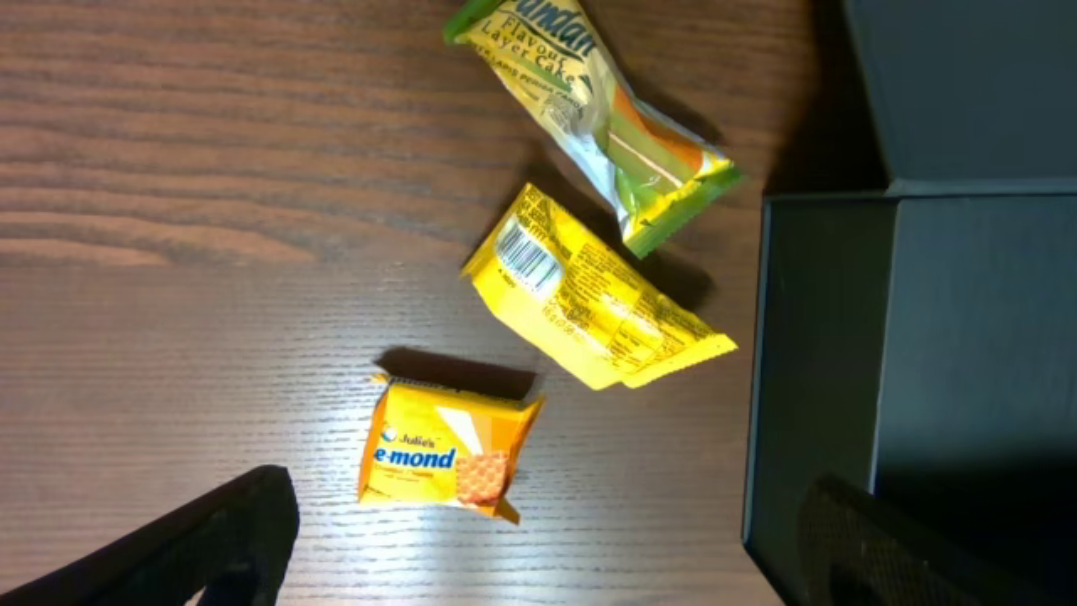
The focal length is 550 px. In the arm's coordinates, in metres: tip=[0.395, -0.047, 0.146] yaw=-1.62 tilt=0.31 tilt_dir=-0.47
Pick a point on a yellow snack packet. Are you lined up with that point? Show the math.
Yellow snack packet: at (559, 287)
Spot straight below the gripper: (496, 320)
Error right in the image: about 0.023 m
Error up in the image: about 0.019 m
Image right, in the arm's axes = (cos(yaw), sin(yaw)) = (cos(-1.62), sin(-1.62)) = (-0.049, -0.999)
Image up, in the arm's axes = (-sin(yaw), cos(yaw)) = (0.999, -0.049)
Move = error right * image right + error up * image up = 0.023 * (-0.049, -0.999) + 0.019 * (0.999, -0.049) = (0.018, -0.024) m
New position = tip + move = (0.395, -0.047) + (0.018, -0.024) = (0.413, -0.071) m
Length of the move = sqrt(0.018^2 + (-0.024)^2) = 0.030 m
Lined up (within 0.02 m)? 0.030 >= 0.02, so no
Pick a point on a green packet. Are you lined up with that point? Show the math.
Green packet: at (657, 169)
Spot straight below the gripper: (496, 320)
Error right in the image: about 0.060 m
Error up in the image: about 0.065 m
Image right, in the arm's axes = (cos(yaw), sin(yaw)) = (cos(-1.62), sin(-1.62)) = (-0.049, -0.999)
Image up, in the arm's axes = (-sin(yaw), cos(yaw)) = (0.999, -0.049)
Move = error right * image right + error up * image up = 0.060 * (-0.049, -0.999) + 0.065 * (0.999, -0.049) = (0.062, -0.063) m
New position = tip + move = (0.395, -0.047) + (0.062, -0.063) = (0.457, -0.110) m
Length of the move = sqrt(0.062^2 + (-0.063)^2) = 0.088 m
Lined up (within 0.02 m)? 0.088 >= 0.02, so no
